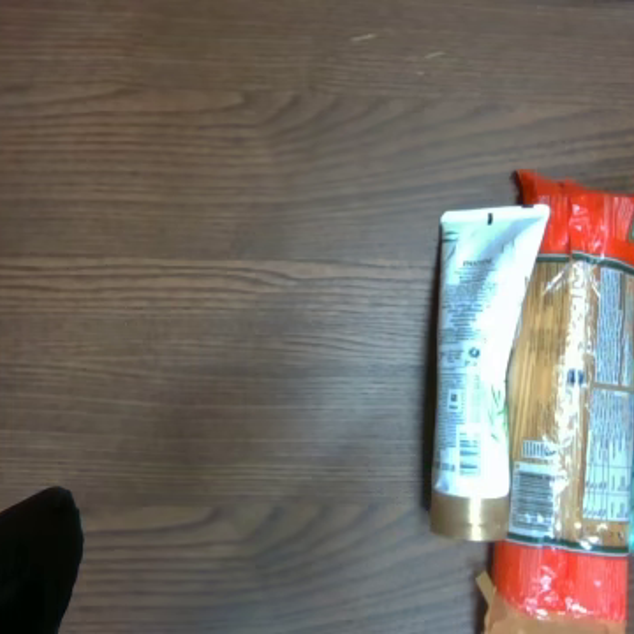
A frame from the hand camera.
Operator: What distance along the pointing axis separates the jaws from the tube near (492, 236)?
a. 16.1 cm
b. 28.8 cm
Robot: b
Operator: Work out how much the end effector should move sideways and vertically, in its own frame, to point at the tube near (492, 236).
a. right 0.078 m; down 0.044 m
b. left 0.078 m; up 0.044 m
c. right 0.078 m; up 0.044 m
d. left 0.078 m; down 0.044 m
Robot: a
